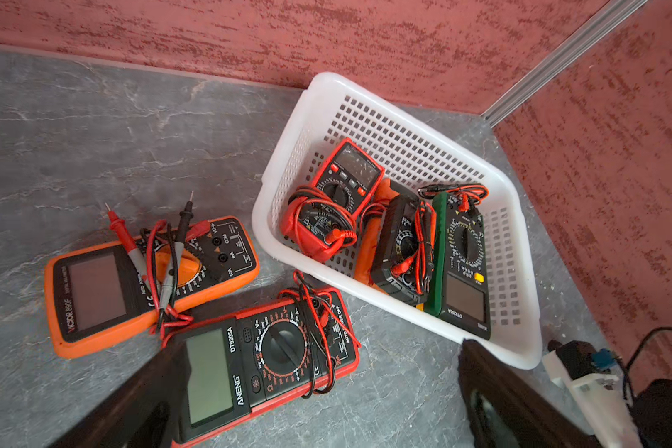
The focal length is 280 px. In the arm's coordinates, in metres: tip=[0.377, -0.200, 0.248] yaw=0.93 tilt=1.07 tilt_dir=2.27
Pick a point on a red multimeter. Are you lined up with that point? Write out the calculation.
Red multimeter: at (267, 363)
Where the gripper would land, going straight down: (236, 371)
Error right in the picture ≈ 0.028 m
Error up in the picture ≈ 0.006 m
Picture right, in the arm's axes = (cos(yaw), sin(yaw)) = (cos(0.93), sin(0.93)) = (0.598, 0.802)
Picture up, in the arm's axes = (-sin(yaw), cos(yaw)) = (-0.802, 0.598)
Move = error right * picture right + error up * picture up = 0.028 * (0.598, 0.802) + 0.006 * (-0.802, 0.598) = (0.012, 0.026) m
Goal = tip + move = (0.377, -0.200) + (0.012, 0.026) = (0.389, -0.174) m
Length of the move = sqrt(0.012^2 + 0.026^2) = 0.029 m
Lined up (within 0.02 m)? 0.029 >= 0.02, so no
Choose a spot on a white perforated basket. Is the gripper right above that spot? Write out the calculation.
White perforated basket: at (314, 92)
Where the gripper would land, going straight down: (236, 371)
Error right in the picture ≈ 0.042 m
Error up in the picture ≈ 0.285 m
Picture right, in the arm's axes = (cos(yaw), sin(yaw)) = (cos(0.93), sin(0.93)) = (0.598, 0.802)
Picture up, in the arm's axes = (-sin(yaw), cos(yaw)) = (-0.802, 0.598)
Move = error right * picture right + error up * picture up = 0.042 * (0.598, 0.802) + 0.285 * (-0.802, 0.598) = (-0.203, 0.204) m
Goal = tip + move = (0.377, -0.200) + (-0.203, 0.204) = (0.174, 0.004) m
Length of the move = sqrt((-0.203)^2 + 0.204^2) = 0.288 m
Lined up (within 0.02 m)? 0.288 >= 0.02, so no
